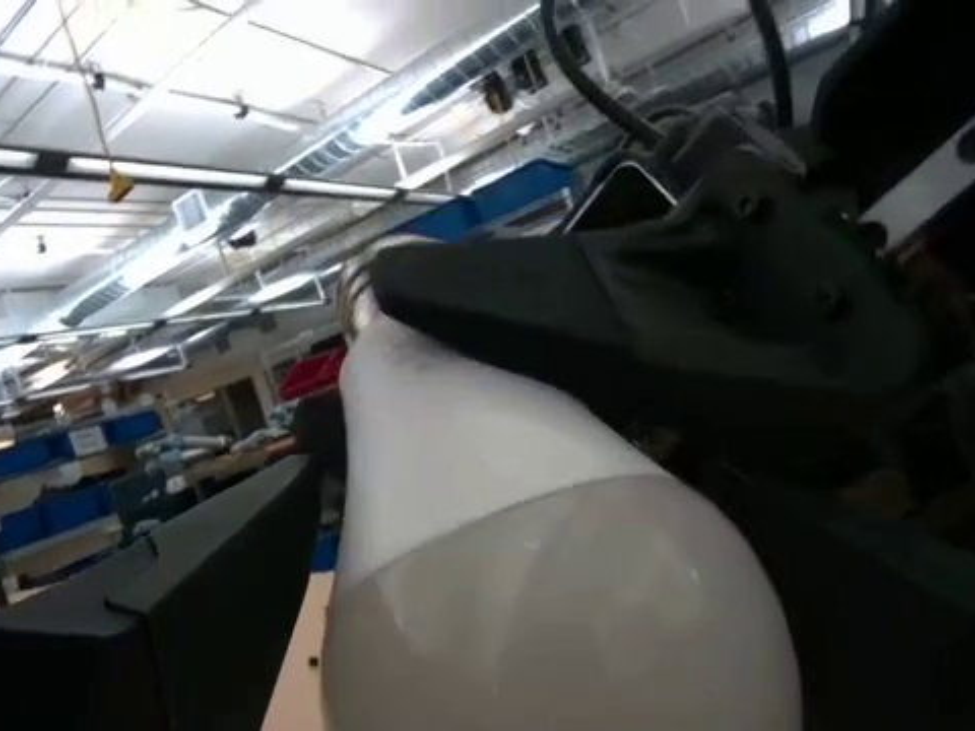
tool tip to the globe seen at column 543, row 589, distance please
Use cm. The globe seen at column 543, row 589 is 4.2 centimeters away.
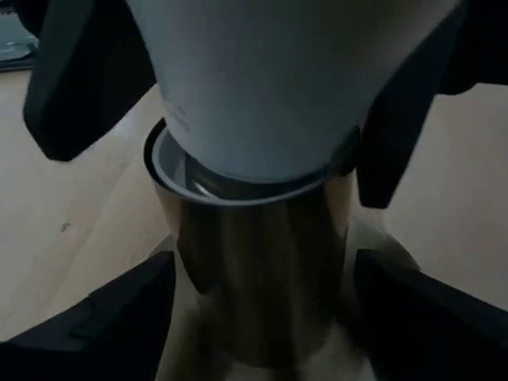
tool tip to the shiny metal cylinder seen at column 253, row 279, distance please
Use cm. The shiny metal cylinder seen at column 253, row 279 is 2.4 centimeters away.
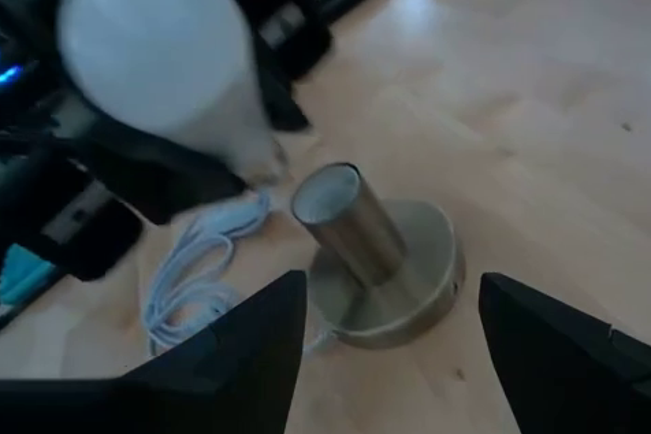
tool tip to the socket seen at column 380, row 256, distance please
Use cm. The socket seen at column 380, row 256 is 12.7 centimeters away.
